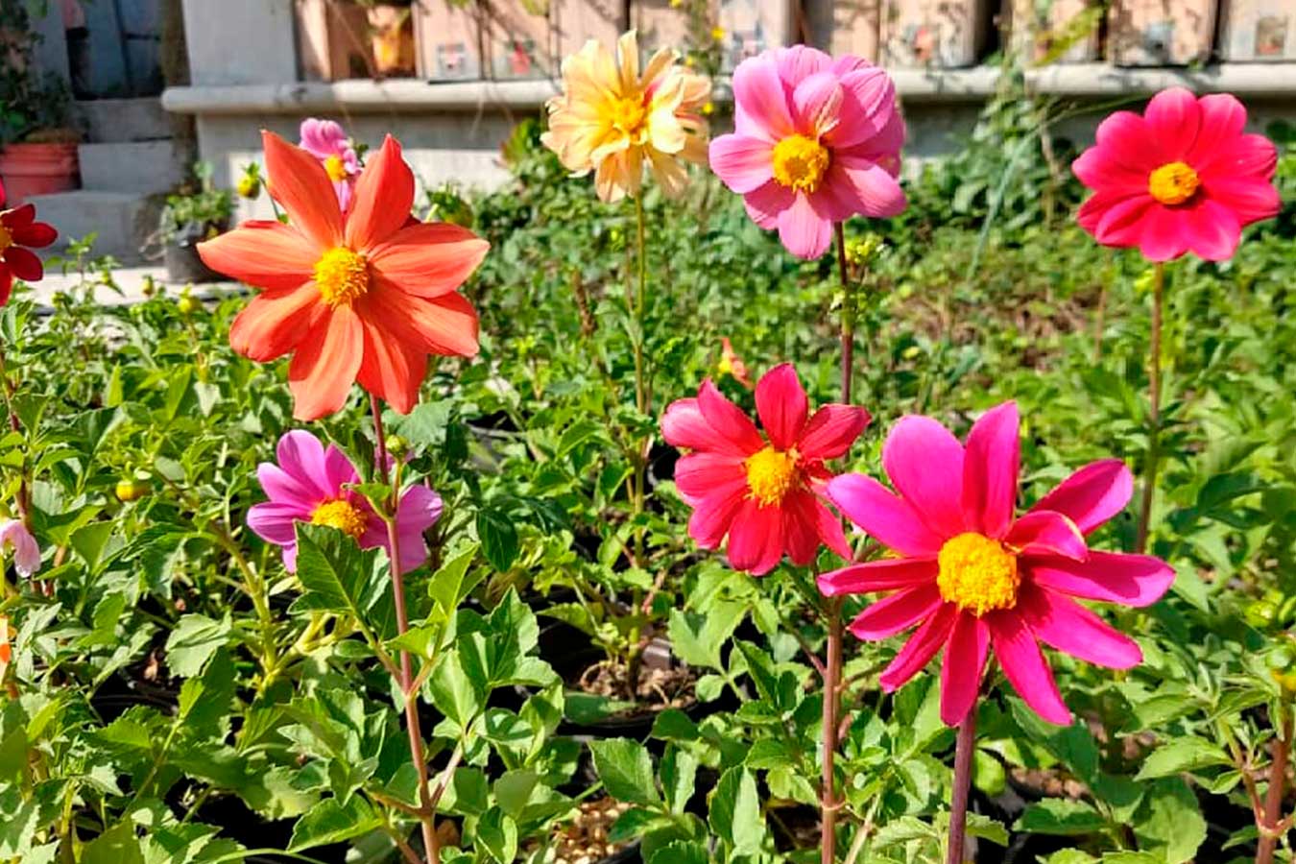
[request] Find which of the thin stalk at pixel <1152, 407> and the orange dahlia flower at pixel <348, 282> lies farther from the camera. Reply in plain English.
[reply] The thin stalk sits farther back.
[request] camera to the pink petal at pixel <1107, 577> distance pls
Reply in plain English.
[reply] Maybe 17.3 in.
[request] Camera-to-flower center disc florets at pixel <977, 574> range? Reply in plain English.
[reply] Depth: 17.4 in.
